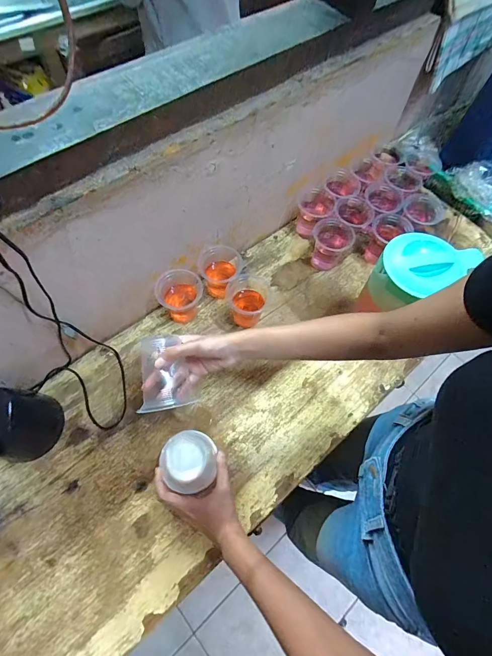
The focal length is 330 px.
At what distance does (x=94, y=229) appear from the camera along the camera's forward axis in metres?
0.448

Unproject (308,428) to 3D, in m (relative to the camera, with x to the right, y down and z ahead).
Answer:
(0.116, 0.187, 0.607)

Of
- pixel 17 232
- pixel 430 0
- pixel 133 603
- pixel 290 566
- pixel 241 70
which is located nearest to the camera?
pixel 17 232

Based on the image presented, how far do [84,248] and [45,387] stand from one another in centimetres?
31.8

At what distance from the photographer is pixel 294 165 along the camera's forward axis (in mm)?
645

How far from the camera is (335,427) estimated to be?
61.2cm

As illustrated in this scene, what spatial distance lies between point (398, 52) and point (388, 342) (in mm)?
541

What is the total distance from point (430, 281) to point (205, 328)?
1.376 feet

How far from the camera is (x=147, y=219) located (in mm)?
510

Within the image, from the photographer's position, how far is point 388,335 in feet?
1.353

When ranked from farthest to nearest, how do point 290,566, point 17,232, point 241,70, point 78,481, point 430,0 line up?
point 290,566 > point 430,0 > point 78,481 > point 241,70 > point 17,232

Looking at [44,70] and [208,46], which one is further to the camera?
[44,70]

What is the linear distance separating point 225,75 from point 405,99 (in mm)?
533

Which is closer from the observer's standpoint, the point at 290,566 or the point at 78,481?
the point at 78,481

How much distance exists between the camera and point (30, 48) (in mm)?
1086

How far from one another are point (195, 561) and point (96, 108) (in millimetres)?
649

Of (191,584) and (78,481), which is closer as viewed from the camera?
(191,584)

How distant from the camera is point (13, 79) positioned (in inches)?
45.55

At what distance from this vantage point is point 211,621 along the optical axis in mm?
1071

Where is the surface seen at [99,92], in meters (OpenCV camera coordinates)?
(-0.180, -0.289, 0.401)

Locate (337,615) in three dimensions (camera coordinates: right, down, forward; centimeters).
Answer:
(29.7, 93.4, 106.2)

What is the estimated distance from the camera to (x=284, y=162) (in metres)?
0.612

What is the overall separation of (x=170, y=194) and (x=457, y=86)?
830 mm
